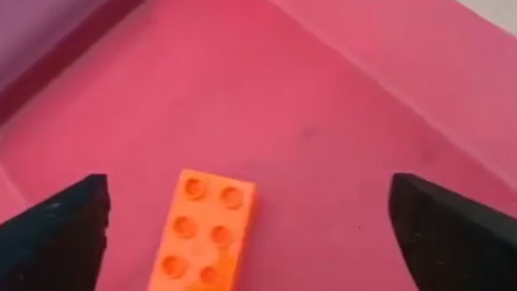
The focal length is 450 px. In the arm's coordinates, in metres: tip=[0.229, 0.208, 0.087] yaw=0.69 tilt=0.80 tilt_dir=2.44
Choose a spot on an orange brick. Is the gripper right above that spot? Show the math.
Orange brick: pixel (198, 254)
Where the gripper would land: (272, 261)
Offset right in the image ≈ -0.028 m
Offset up in the image ≈ 0.001 m
Image right, in the arm's axes = (cos(yaw), sin(yaw)) = (cos(0.69), sin(0.69)) = (0.771, 0.637)
Image up, in the arm's axes = (-sin(yaw), cos(yaw)) = (-0.637, 0.771)
Move = offset right × image right + offset up × image up = -0.028 × (0.771, 0.637) + 0.001 × (-0.637, 0.771) = (-0.022, -0.017) m
New position = tip + move = (0.229, 0.208) + (-0.022, -0.017) = (0.207, 0.191) m
Distance to move = √((-0.022)² + (-0.017)²) = 0.028 m
Lined up (within 0.02 m)? 0.028 ≥ 0.02, so no
